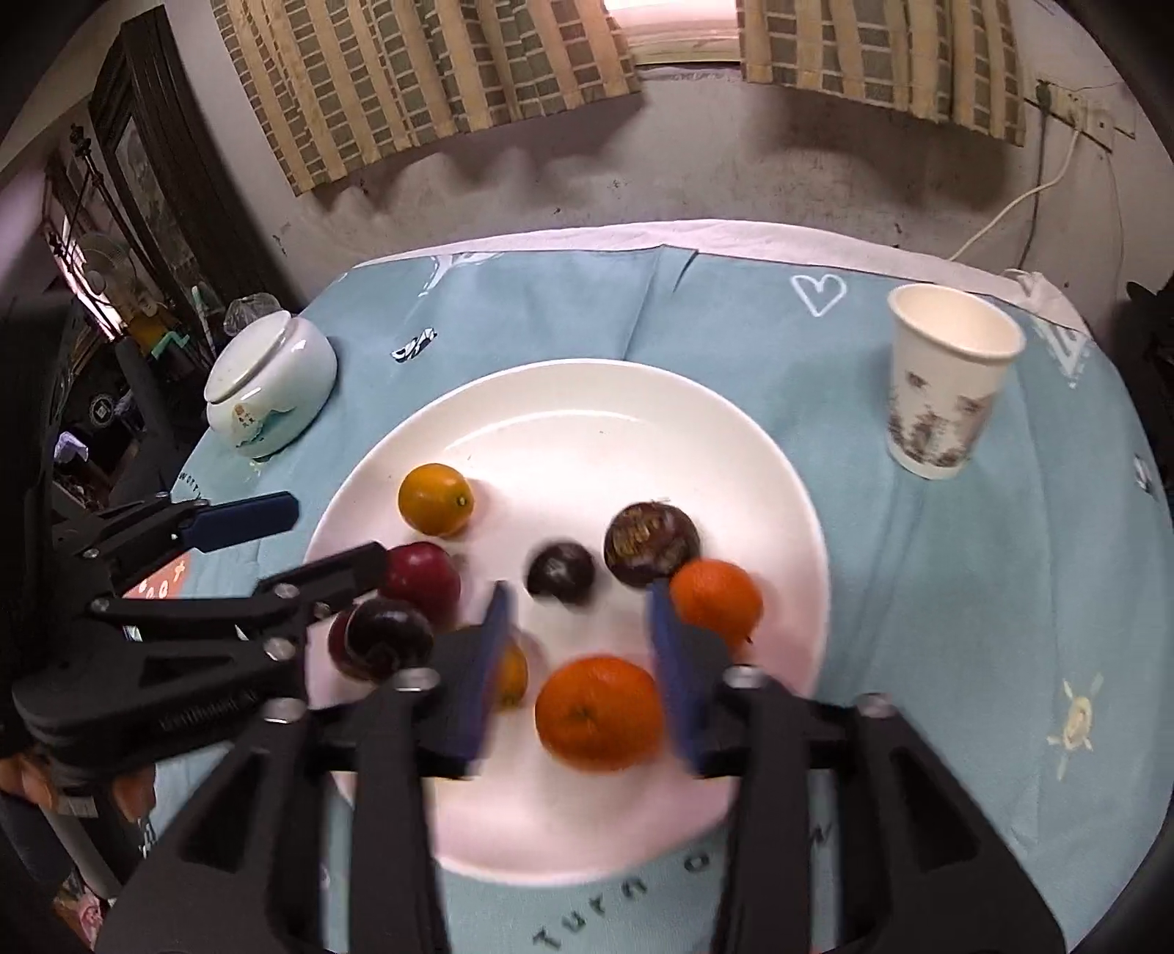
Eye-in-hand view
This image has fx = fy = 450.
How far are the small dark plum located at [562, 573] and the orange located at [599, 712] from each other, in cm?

~6.3 centimetres.

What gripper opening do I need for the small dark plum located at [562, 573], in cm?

~2.9 centimetres.

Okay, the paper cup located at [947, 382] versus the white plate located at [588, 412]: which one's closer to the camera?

The paper cup.

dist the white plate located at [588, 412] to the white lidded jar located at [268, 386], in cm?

~25.7 centimetres.

